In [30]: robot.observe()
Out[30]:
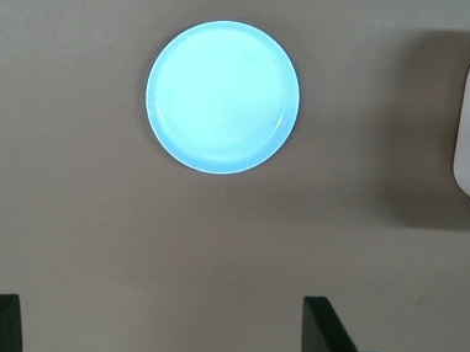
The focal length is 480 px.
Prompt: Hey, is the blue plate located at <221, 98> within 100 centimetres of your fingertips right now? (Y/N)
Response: Y

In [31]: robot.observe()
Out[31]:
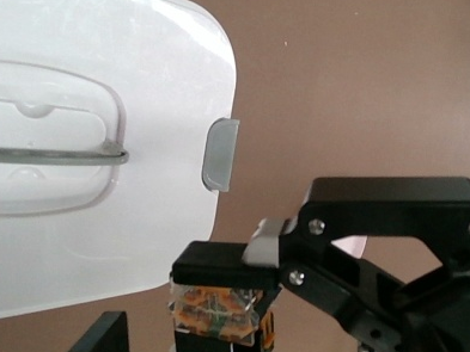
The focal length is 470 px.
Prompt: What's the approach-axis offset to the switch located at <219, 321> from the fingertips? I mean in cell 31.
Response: 2 centimetres

